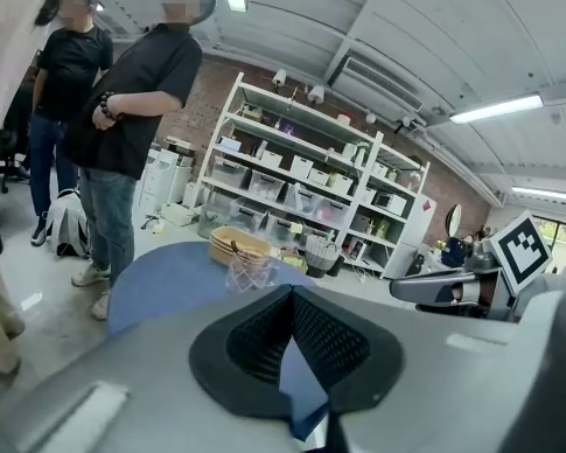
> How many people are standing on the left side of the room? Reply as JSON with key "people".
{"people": 2}
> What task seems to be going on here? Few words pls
Unclear, maybe handling baskets on a table
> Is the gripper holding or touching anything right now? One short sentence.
The gripper doesn't appear to be holding anything.
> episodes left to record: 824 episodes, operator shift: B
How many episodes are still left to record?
824 episodes
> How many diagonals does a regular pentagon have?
5 diagonals
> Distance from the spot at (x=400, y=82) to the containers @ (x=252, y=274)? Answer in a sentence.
A straight line from the containers @ (x=252, y=274) to the spot at (x=400, y=82) would be 2.93 metres long.
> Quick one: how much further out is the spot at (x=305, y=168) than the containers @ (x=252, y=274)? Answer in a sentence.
Behind the containers @ (x=252, y=274), at a greater camera distance, sits the spot at (x=305, y=168), by 1.64 metres.
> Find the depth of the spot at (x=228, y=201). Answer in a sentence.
Along the camera's viewing axis, the spot at (x=228, y=201) is 2.60 metres out.
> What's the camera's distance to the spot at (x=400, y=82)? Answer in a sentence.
The camera sees the spot at (x=400, y=82) at a depth of 1.64 metres.
